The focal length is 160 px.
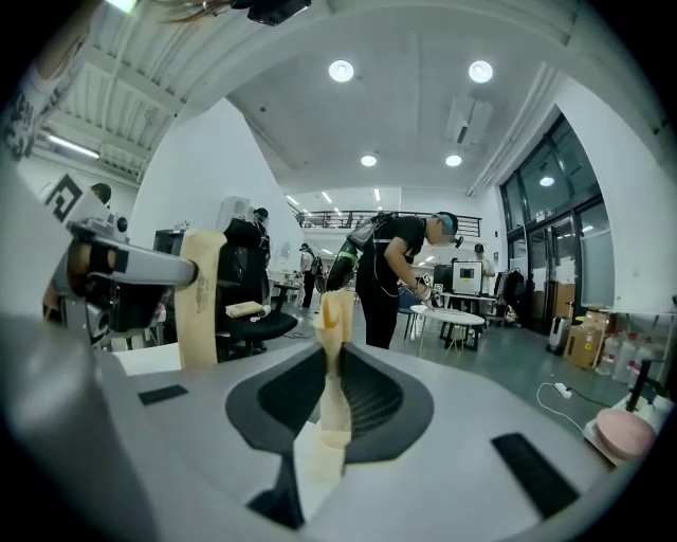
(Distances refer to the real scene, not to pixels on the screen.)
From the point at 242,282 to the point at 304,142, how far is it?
609.3cm

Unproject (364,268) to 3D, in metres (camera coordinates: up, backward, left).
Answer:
(-0.011, -1.070, -0.181)

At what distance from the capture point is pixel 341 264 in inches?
44.52

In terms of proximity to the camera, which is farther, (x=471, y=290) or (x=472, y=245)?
(x=472, y=245)

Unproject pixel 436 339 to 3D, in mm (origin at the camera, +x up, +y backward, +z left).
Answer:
(-1135, -2137, -1542)

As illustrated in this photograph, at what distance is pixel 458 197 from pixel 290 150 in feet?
22.394

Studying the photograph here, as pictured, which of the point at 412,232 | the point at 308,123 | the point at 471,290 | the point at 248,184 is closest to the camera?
the point at 412,232

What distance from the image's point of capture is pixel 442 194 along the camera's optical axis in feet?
17.281

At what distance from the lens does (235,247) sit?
1210 millimetres

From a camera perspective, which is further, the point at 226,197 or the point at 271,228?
the point at 271,228

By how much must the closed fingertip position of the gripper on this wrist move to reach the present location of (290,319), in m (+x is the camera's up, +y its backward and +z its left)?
(-0.349, -1.057, 0.356)

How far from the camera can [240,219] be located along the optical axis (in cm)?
120.7

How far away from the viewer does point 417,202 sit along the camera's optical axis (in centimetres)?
577.3

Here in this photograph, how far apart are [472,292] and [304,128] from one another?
21.169ft

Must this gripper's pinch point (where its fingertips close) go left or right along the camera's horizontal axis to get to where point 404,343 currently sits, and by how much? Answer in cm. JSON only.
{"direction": "right", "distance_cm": 92.4}

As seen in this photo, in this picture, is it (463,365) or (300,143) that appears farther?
(300,143)

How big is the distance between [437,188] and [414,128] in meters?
2.537

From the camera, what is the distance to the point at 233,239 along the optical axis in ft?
3.876

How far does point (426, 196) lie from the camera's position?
5589 mm

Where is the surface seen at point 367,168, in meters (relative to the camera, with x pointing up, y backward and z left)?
(3.892, -5.707, -1.188)

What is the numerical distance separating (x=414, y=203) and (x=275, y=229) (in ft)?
17.508

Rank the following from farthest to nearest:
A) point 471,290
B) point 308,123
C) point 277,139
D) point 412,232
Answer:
1. point 277,139
2. point 308,123
3. point 471,290
4. point 412,232

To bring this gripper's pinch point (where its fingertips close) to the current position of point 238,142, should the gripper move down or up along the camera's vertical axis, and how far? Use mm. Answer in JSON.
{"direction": "up", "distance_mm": 2392}

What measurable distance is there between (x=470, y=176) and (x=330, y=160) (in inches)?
210.73

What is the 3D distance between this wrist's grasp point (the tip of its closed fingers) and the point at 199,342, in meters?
0.139

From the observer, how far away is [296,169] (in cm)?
639.2

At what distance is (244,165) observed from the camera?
255.9 cm
